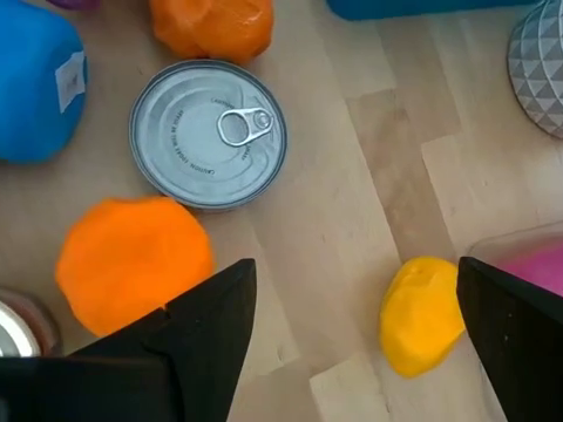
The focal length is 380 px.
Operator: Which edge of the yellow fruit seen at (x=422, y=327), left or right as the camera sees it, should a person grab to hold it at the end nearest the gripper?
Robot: left
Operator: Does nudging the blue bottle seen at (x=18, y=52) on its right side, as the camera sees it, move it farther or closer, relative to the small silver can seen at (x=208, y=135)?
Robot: farther
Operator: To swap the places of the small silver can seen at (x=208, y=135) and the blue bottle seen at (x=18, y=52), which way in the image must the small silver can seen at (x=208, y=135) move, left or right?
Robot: left
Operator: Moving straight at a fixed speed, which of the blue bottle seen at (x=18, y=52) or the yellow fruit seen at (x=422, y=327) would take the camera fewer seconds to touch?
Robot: the blue bottle
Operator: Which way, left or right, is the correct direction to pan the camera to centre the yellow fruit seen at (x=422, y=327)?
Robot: right
